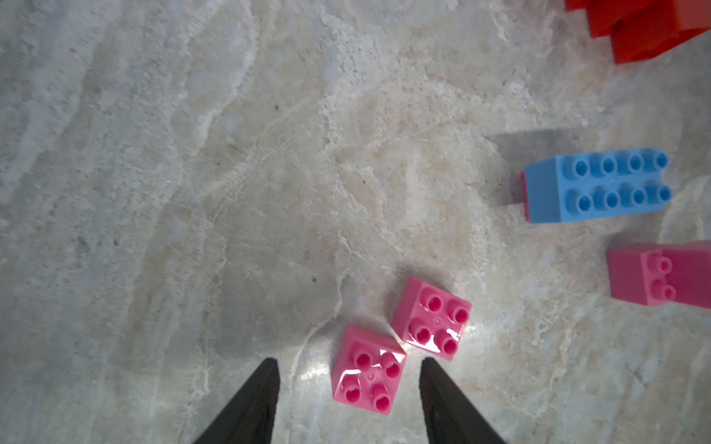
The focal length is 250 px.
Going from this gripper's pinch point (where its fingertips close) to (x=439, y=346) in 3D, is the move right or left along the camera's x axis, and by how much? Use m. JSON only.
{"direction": "right", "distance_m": 0.047}

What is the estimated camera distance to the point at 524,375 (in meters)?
0.163

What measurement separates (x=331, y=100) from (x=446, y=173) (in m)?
0.082

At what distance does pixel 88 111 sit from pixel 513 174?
0.247 m

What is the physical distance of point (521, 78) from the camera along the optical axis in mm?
164

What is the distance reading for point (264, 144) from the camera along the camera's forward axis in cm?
14.2

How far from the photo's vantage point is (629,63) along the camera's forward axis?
0.176m

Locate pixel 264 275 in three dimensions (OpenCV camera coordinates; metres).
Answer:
(-0.048, 0.026, 0.141)

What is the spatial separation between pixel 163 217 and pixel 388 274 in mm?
129

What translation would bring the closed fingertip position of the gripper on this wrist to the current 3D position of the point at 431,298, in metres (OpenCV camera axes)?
(0.042, -0.015, 0.034)

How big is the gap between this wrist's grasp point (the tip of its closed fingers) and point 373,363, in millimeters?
40

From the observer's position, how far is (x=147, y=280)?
133 mm

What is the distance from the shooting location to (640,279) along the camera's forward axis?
15.6 centimetres

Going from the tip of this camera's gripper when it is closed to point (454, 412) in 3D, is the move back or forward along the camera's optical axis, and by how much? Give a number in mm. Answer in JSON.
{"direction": "back", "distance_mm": 29}

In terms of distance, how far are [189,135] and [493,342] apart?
0.708ft

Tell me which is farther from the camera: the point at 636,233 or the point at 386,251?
the point at 636,233

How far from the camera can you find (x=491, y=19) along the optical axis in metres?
0.162

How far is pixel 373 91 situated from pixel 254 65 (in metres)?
0.070

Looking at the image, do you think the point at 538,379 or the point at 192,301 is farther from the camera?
the point at 538,379

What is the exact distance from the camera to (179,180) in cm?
13.5

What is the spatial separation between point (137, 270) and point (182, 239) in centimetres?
2.7

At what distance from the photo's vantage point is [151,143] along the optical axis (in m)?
0.134

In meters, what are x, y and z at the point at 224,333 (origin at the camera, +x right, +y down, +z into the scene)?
(-0.069, 0.056, 0.138)

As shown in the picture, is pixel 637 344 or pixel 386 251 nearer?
pixel 386 251

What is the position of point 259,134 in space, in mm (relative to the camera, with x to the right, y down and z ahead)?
(-52, -48, 141)
